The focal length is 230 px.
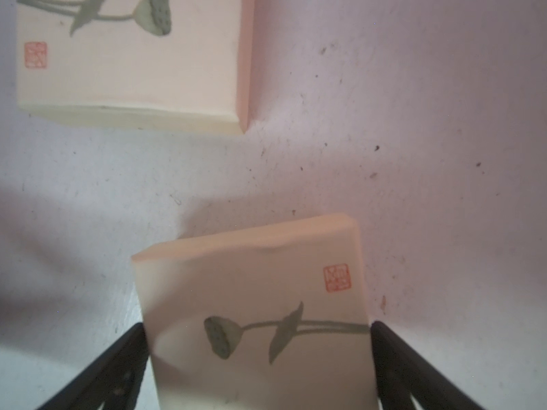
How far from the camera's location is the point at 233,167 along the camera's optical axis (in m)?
0.120

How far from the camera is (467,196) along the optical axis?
0.413 feet

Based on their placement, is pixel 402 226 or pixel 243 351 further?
pixel 402 226

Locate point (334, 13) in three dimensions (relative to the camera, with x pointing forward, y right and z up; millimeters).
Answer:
(118, 30, 90)

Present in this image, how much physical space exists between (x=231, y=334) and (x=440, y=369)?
12.1 centimetres

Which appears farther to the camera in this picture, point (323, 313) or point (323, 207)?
point (323, 207)

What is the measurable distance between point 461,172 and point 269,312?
4.63 inches

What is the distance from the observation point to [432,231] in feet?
0.416

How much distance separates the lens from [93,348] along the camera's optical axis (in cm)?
12.6

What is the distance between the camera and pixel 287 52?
0.383 ft

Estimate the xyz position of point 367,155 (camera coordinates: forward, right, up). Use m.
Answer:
(0.123, 0.048, 0.024)

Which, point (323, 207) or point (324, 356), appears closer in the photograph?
point (324, 356)

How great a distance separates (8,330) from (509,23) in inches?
12.28

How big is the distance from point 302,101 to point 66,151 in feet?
0.420

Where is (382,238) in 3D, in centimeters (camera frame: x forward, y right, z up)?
(12.6, 5.8, -1.7)

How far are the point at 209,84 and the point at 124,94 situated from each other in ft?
0.108

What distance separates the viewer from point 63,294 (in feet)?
0.402

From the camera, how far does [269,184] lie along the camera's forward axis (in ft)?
0.398

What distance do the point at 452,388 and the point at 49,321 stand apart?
0.619 ft

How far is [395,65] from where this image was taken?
121mm

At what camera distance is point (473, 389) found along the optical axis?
0.133m
